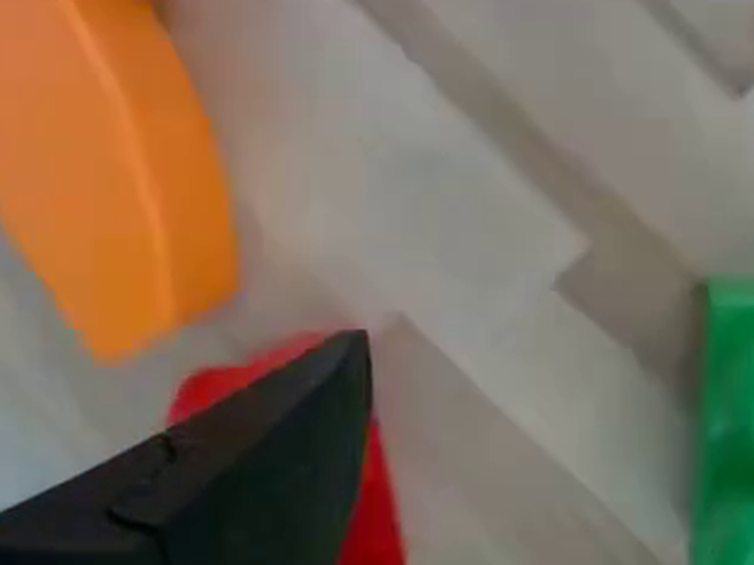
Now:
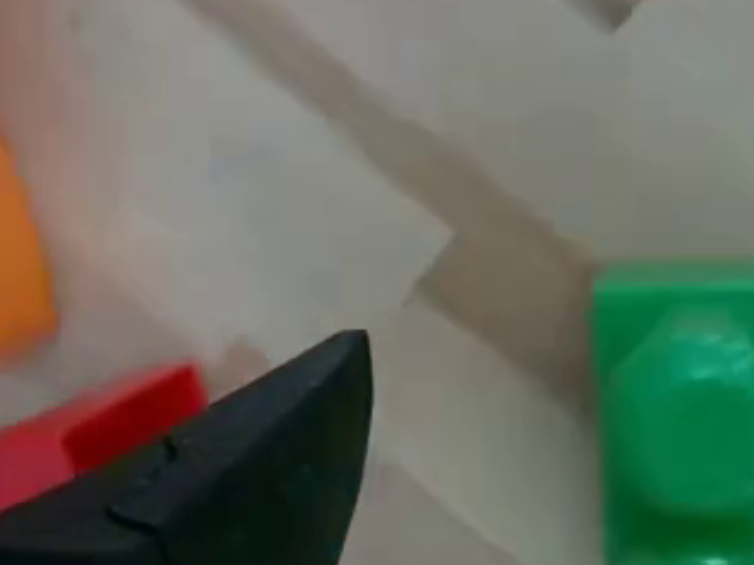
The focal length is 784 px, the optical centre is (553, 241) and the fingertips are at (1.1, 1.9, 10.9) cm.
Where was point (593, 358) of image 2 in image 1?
[704, 350]
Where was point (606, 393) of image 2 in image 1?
[715, 378]
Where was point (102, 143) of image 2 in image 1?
[300, 143]
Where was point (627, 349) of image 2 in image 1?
[742, 346]
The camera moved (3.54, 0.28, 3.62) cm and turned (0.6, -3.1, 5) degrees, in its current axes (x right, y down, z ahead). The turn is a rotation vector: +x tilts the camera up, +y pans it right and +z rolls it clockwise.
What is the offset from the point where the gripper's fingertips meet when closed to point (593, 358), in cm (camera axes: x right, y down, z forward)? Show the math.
In image 1: (704, 350)
Lens distortion: small
Without the rotation = (704, 350) rotated by (-0.6, 3.1, -5) degrees = (758, 344)
Shift in x = 758 - 593 = 165 px
Pixels from centre = 758 - 553 = 205 px
Depth = (focal length · move right - pixels from centre · move ahead) / shift = (784 · 3.54 - 205 · 3.62) / 165 = (2775.36 - 742.1) / 165 = 2033.26 / 165 = 12.3 cm
Right of the camera = (x - centre x) · depth / focal length = (593 - 553) · 12.3 / 784 = 0.6 cm
Down from the camera = (y - centre y) · depth / focal length = (358 - 241) · 12.3 / 784 = 1.8 cm
Offset = (right, down, depth) - fingertips = (0.6, 1.8, 12.3) - (1.1, 1.9, 10.9) = (-0.5, -0.1, 1.4) cm
Is that point where the fingertips would close? maybe
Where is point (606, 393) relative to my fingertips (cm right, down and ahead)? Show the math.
In image 1: (715, 378)
Lens distortion: small
Without the rotation = (715, 378) rotated by (-0.6, 3.1, -5) degrees = (772, 372)
Shift in x = 772 - 606 = 166 px
Pixels from centre = 772 - 553 = 219 px
Depth = (focal length · move right - pixels from centre · move ahead) / shift = (784 · 3.54 - 219 · 3.62) / 166 = (2775.36 - 792.78) / 166 = 1982.58 / 166 = 11.9 cm
Right of the camera = (x - centre x) · depth / focal length = (606 - 553) · 11.9 / 784 = 0.8 cm
Down from the camera = (y - centre y) · depth / focal length = (393 - 241) · 11.9 / 784 = 2.3 cm
Offset = (right, down, depth) - fingertips = (0.8, 2.3, 11.9) - (1.1, 1.9, 10.9) = (-0.3, 0.4, 1.0) cm
Is that point where the fingertips would close? maybe
